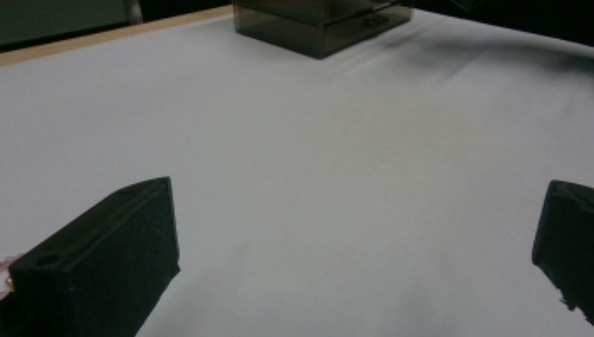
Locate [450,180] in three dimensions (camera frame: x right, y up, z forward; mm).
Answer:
(102, -8, 234)

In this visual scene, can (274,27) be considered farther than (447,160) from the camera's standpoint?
Yes

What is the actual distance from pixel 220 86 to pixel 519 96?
28.5cm

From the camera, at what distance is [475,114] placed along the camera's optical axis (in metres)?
0.308

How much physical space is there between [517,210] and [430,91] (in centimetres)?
16.6

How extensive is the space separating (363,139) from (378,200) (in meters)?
0.067

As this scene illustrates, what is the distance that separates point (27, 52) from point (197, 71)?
18.9 cm

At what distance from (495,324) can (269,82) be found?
268 mm

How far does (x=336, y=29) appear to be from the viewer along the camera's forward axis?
39.7cm

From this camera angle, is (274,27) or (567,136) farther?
(274,27)

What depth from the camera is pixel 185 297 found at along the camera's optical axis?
0.534ft

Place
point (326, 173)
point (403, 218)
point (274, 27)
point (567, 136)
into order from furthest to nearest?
point (274, 27), point (567, 136), point (326, 173), point (403, 218)

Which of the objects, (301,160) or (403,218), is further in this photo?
(301,160)

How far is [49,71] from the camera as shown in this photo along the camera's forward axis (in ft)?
1.150

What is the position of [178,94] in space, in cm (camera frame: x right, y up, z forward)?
(-10.0, 6.3, 32.1)

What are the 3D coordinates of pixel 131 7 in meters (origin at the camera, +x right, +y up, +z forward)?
(-0.701, 0.687, 1.613)

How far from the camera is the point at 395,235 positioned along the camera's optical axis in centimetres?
19.5

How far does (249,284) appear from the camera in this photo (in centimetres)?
16.9

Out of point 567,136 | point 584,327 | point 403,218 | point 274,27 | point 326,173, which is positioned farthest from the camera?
point 274,27

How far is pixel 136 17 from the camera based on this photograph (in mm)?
1656

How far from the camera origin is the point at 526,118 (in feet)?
1.007

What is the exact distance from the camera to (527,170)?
0.246m

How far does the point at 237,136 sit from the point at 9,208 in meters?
0.137
